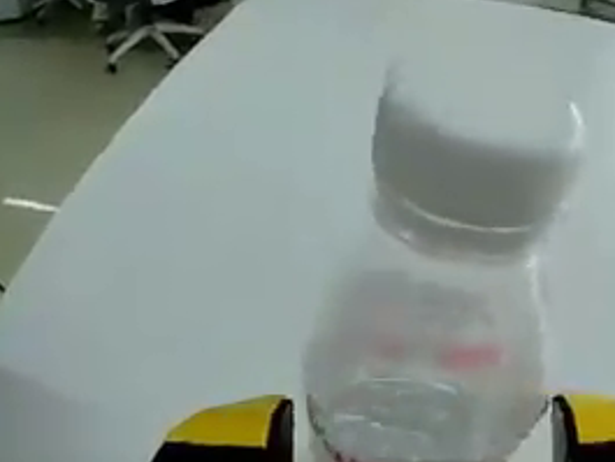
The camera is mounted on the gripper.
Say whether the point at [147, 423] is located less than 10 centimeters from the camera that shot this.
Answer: no
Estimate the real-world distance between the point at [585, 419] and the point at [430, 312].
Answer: approximately 4.6 centimeters
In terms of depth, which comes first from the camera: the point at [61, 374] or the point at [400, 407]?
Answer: the point at [400, 407]
